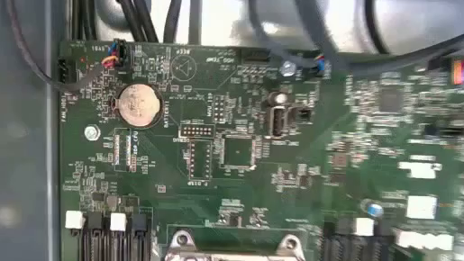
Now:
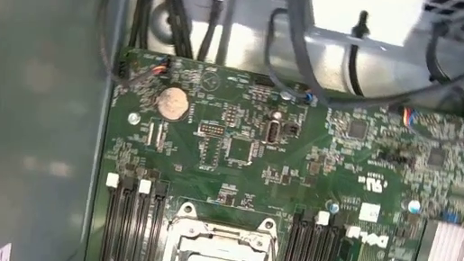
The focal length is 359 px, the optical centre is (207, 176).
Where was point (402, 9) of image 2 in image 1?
out of view
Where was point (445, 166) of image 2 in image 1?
out of view
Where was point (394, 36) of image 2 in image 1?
out of view
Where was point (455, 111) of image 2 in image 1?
out of view
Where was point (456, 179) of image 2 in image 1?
out of view
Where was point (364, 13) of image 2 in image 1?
out of view
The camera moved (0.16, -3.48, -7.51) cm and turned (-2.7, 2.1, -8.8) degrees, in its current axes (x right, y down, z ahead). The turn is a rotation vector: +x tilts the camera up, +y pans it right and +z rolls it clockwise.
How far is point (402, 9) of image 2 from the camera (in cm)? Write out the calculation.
In image 1: out of view, so can't triangulate
Depth by eye: about 14.9 cm
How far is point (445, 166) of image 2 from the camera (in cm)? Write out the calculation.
In image 1: out of view, so can't triangulate
Depth by eye: about 24.2 cm
